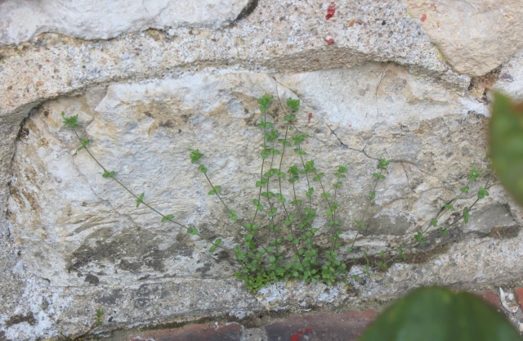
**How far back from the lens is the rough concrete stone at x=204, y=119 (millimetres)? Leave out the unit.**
587

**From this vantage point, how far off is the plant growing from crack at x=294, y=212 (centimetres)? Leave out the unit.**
65.9

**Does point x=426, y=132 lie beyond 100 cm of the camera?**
no

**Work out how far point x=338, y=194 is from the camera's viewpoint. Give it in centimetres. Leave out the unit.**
65.0

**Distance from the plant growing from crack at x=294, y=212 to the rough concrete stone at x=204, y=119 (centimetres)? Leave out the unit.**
12.4

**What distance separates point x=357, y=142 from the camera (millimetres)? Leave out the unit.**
617

